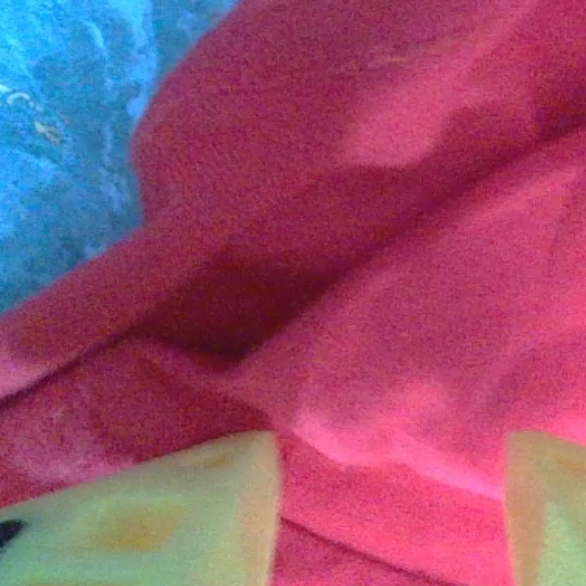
Aligning the claw with the red cloth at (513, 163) in the gripper frame takes 2 cm right and 4 cm up.
